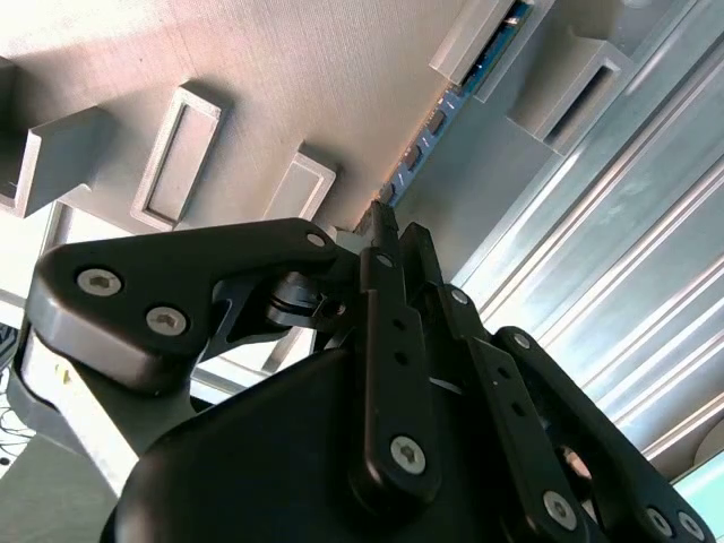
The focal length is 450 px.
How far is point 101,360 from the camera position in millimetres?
71

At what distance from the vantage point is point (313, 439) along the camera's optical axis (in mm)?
69

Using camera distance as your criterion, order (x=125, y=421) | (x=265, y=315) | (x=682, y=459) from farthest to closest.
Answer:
(x=682, y=459), (x=265, y=315), (x=125, y=421)

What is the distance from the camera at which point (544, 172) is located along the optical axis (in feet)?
0.625

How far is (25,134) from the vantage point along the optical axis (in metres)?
0.175

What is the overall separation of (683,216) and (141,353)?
8.95 inches

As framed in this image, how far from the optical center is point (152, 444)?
0.064 m

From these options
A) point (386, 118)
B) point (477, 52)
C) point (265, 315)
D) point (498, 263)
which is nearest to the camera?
point (265, 315)

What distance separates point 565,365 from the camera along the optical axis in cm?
24.6

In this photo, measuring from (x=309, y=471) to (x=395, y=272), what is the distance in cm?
6.7

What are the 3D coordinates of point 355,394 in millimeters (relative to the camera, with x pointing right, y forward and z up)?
(-1, 79, -22)

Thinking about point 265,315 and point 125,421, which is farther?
point 265,315

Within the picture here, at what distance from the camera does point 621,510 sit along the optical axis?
0.082 metres

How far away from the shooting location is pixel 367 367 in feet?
0.265

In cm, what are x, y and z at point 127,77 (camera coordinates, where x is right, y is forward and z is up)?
(-8.7, 16.5, 7.1)

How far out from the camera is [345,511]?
61mm

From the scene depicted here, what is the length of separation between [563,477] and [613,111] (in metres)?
0.158

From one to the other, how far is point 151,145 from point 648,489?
191 mm

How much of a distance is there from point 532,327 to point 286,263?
16.8 centimetres

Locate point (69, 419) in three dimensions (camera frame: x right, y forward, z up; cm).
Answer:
(-4.7, 7.2, -2.5)

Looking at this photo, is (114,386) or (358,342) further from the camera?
(358,342)

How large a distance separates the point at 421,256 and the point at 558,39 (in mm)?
94

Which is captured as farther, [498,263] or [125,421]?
[498,263]
